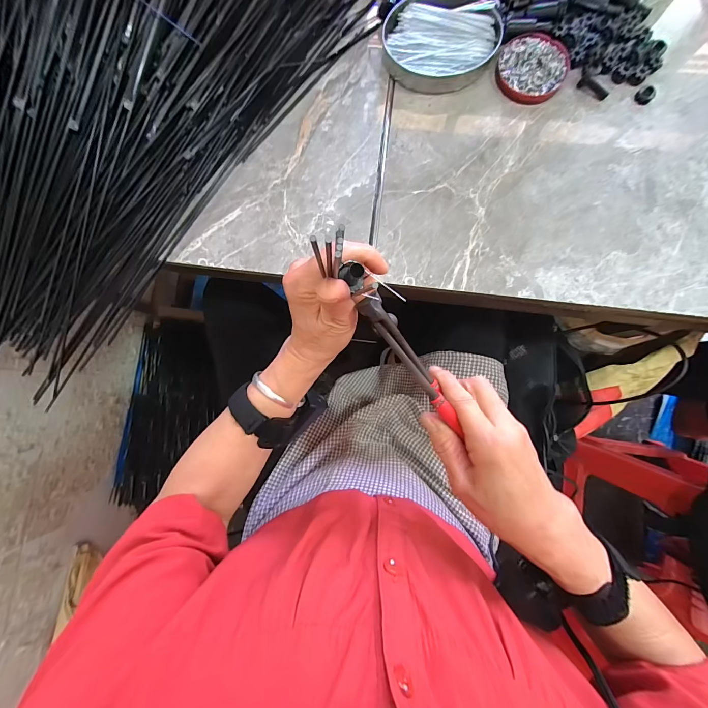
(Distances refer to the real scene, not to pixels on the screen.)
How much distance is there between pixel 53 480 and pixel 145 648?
0.85 meters

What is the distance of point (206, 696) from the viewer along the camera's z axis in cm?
16.6

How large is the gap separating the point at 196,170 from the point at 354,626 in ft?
1.49

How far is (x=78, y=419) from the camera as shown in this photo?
2.668 ft

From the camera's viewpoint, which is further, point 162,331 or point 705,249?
point 162,331

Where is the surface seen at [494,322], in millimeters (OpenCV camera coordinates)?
(221, -50, 516)

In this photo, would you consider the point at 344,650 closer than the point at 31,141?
Yes

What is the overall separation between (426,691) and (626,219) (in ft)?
1.57

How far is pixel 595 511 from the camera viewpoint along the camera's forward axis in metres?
1.08

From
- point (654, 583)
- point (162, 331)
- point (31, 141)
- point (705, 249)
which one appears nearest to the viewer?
point (31, 141)

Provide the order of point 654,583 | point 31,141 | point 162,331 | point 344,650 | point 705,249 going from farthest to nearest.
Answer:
1. point 162,331
2. point 654,583
3. point 705,249
4. point 31,141
5. point 344,650

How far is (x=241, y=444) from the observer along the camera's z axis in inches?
11.96

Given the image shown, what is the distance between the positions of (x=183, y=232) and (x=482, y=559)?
0.49 meters

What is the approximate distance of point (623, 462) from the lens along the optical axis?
83.3 centimetres

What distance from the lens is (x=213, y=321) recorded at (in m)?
0.53

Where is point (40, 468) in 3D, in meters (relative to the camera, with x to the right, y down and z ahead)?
(-0.705, 0.258, 0.738)

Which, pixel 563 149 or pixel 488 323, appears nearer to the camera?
pixel 563 149

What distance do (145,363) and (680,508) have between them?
1362mm

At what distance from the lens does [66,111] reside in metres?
0.33

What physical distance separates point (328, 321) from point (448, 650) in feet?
0.73

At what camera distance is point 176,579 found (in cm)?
22.8

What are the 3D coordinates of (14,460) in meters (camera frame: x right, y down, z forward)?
(-0.701, 0.219, 0.677)

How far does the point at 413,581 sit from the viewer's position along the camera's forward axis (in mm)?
241
